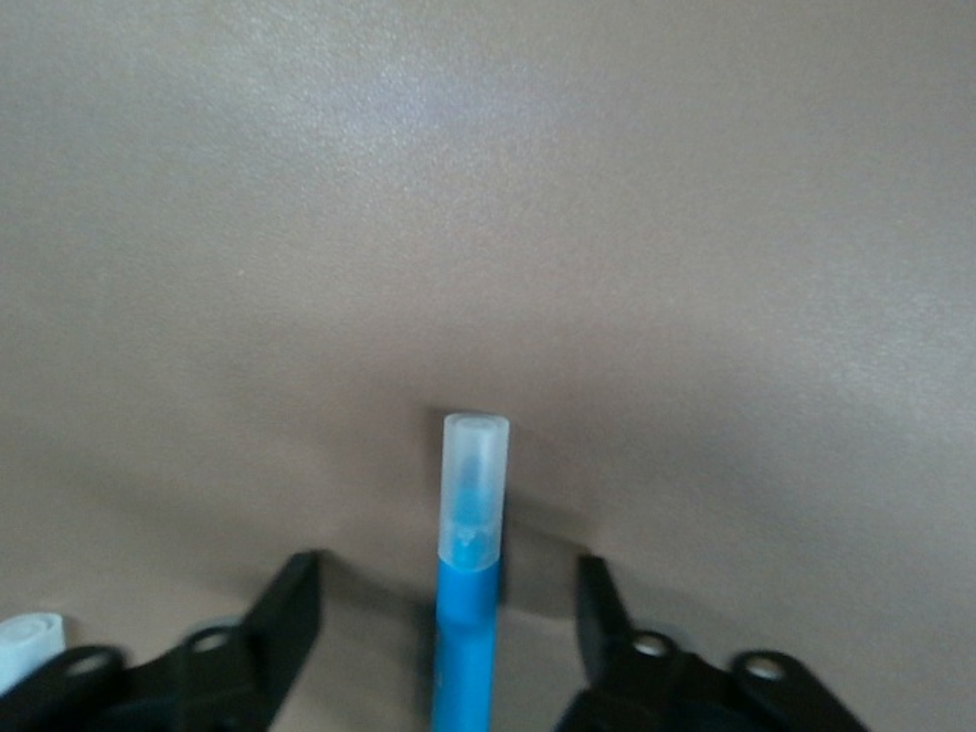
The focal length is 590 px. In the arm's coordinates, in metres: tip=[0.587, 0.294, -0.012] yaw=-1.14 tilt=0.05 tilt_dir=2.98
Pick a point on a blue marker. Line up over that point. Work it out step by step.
Blue marker: at (465, 610)
Going straight down, the gripper lands at: (452, 583)
Offset right in the picture ~ 0.005 m
Offset up in the picture ~ 0.003 m
Picture right, in the arm's axes = (cos(yaw), sin(yaw)) = (cos(-1.14), sin(-1.14)) = (0.418, -0.909)
Picture up, in the arm's axes = (-sin(yaw), cos(yaw)) = (0.909, 0.418)
Move = offset right * picture right + offset up * picture up = 0.005 * (0.418, -0.909) + 0.003 * (0.909, 0.418) = (0.005, -0.003) m
Goal = tip + move = (0.587, 0.294) + (0.005, -0.003) = (0.592, 0.291) m
Length of the move = sqrt(0.005**2 + (-0.003)**2) = 0.006 m
Lined up already (within 0.02 m)? 0.006 < 0.02, so yes
